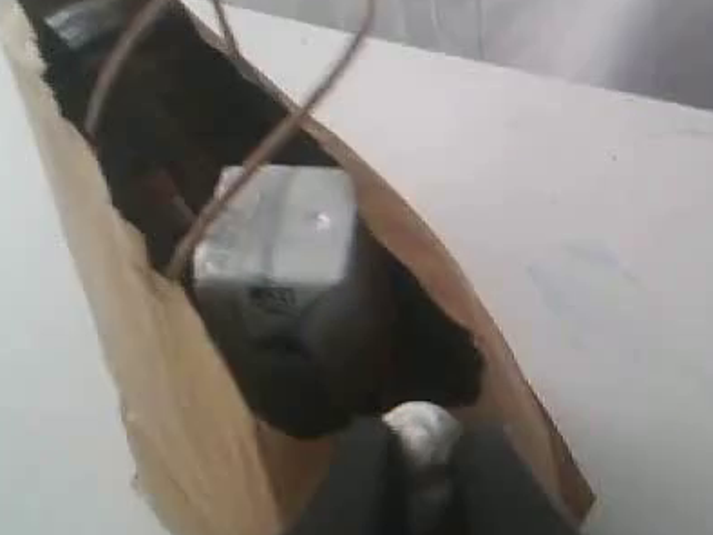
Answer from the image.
Input: The surface at (362, 293) nearer to the lens than the surface at (26, 230)? (yes/no)
Output: Yes
Input: The surface at (659, 26) nearer to the lens than the surface at (239, 178)? (yes/no)
Output: No
Input: The surface at (668, 411) nearer to the lens than the surface at (373, 163)? (yes/no)
Output: Yes
Input: depth of the surface at (250, 304)
Measure in cm.
Output: 24.9 cm
Input: So how far is the surface at (373, 163) from the surface at (239, 178)? Measure in cm.
Output: 41.4 cm
Input: Straight-line distance, the surface at (26, 230) to the surface at (668, 411)? Measure in cm.
Output: 46.4 cm
